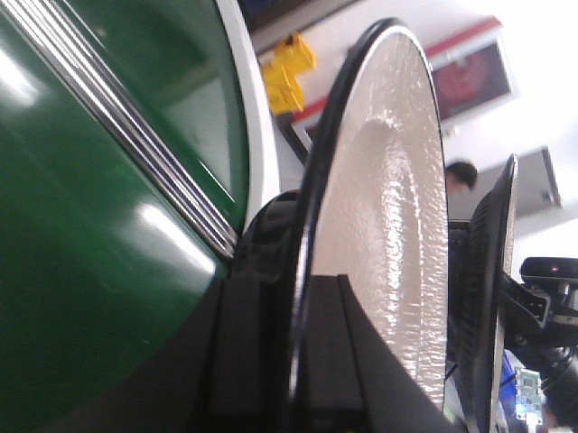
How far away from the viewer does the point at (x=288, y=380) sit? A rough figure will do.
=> 3 in
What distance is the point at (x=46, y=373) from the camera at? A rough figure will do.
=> 14 in
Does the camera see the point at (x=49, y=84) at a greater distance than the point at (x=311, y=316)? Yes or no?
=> yes
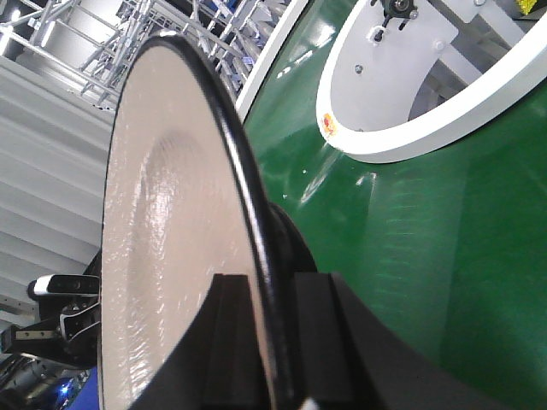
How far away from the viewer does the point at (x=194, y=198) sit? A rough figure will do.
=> 7 in
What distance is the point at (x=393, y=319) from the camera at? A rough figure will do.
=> 20 in
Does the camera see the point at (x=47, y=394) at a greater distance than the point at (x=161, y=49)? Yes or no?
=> yes
